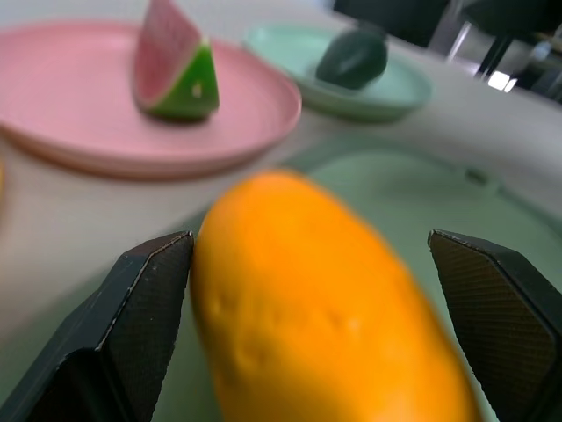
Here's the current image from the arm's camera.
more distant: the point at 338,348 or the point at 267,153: the point at 267,153
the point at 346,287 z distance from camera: 7.2 centimetres
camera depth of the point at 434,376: 6.9 centimetres
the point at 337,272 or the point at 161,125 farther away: the point at 161,125
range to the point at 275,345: 6.7 centimetres
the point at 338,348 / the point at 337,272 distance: 1.6 centimetres
